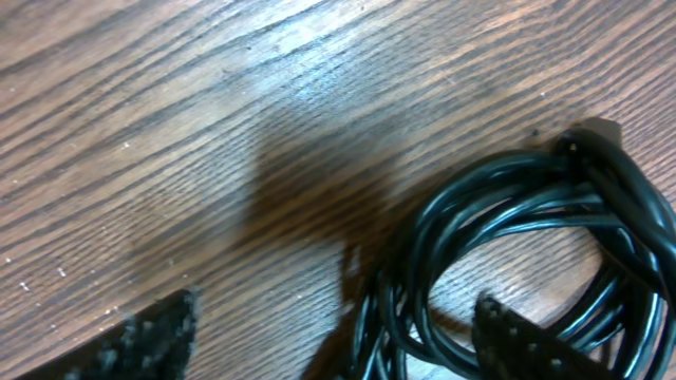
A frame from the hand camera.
What's the camera depth reading for the spot at [222, 305]? (in inches) Roughly is fine. Return JSON.
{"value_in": 5}
From the camera, how far is the spot at [346, 100]? (in inches) Roughly is fine. Return JSON.
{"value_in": 4}
Say the depth of the spot at [237, 51]. (in inches) Roughly is fine. Return JSON.
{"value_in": 4}
